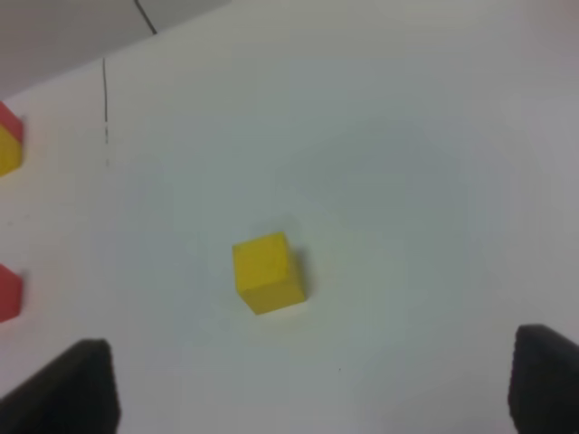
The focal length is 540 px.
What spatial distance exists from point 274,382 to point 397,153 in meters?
0.228

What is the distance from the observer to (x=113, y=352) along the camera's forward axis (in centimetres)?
43.7

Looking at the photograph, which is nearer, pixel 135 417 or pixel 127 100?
pixel 135 417

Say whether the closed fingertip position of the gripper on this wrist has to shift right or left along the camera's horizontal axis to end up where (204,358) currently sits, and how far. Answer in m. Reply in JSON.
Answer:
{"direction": "left", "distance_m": 0.068}

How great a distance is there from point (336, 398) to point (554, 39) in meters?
0.398

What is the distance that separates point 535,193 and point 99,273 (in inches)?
14.62

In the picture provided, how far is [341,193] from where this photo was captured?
476 millimetres

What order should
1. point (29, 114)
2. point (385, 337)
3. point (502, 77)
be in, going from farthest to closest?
point (29, 114) > point (502, 77) > point (385, 337)

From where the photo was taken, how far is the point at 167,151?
0.568m

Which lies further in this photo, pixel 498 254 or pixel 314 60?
pixel 314 60

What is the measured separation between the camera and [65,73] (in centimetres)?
70.6

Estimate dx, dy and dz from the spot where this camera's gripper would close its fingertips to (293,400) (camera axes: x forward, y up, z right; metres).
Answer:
(0.258, -0.094, -0.001)

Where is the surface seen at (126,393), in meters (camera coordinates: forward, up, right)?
(0.412, -0.130, -0.121)

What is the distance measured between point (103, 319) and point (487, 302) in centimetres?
30.4

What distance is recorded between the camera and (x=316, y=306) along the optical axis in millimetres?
416

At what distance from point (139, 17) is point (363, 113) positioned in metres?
0.335

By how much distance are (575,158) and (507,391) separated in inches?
7.99

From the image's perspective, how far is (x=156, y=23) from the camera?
2.284ft

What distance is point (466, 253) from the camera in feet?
1.352

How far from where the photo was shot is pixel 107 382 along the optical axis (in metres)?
0.115

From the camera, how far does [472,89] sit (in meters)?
0.511

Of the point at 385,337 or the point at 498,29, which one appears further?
the point at 498,29

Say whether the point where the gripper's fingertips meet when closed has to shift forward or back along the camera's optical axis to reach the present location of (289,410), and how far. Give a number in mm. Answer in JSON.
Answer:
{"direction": "forward", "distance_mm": 254}

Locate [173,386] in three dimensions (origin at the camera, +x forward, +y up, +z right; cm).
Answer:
(40.6, -12.3, -8.5)

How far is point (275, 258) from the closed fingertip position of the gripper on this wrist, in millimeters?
274

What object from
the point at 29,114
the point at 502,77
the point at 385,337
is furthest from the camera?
the point at 29,114

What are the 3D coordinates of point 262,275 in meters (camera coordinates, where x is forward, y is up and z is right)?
(0.388, -0.039, -0.018)
